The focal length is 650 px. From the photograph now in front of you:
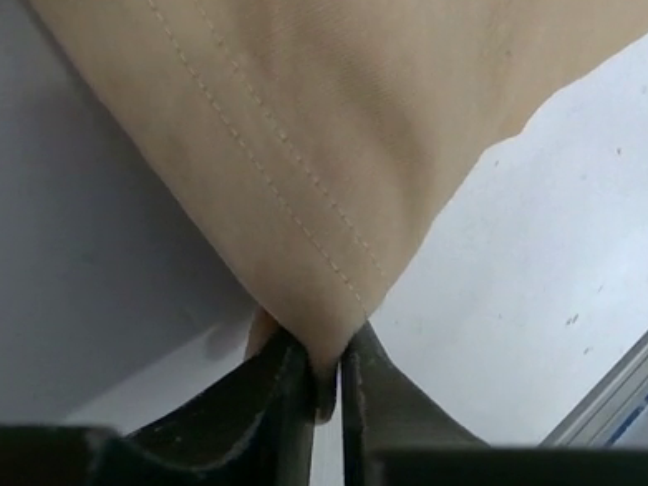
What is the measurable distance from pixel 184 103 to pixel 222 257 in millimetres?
32

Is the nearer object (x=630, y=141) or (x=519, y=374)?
(x=630, y=141)

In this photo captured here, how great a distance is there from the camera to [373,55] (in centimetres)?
13.9

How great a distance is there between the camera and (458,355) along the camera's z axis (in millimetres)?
238

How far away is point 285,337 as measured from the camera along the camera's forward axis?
4.79 inches

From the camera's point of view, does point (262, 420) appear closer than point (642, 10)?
Yes

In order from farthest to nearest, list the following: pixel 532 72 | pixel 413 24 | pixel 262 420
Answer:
pixel 532 72
pixel 413 24
pixel 262 420

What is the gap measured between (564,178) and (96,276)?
0.168 metres

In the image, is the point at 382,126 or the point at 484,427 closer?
the point at 382,126

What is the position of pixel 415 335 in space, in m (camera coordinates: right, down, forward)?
(0.030, 0.031, 0.212)

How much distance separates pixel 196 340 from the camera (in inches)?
5.98

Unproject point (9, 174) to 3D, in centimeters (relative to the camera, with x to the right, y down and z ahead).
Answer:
(-5.2, -1.1, 10.9)

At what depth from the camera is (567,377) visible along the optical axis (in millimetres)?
324

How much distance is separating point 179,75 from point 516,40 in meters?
0.102

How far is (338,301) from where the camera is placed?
13.8cm

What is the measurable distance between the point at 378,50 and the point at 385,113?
1.4cm

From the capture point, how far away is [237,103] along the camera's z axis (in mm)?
125

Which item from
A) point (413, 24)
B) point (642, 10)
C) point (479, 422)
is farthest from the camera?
point (479, 422)

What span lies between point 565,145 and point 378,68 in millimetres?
107

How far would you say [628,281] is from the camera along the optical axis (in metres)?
0.318

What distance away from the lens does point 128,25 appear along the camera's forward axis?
0.108m

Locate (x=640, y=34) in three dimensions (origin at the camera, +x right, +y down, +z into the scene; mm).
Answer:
(109, -72, 218)

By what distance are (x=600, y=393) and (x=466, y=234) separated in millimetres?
222
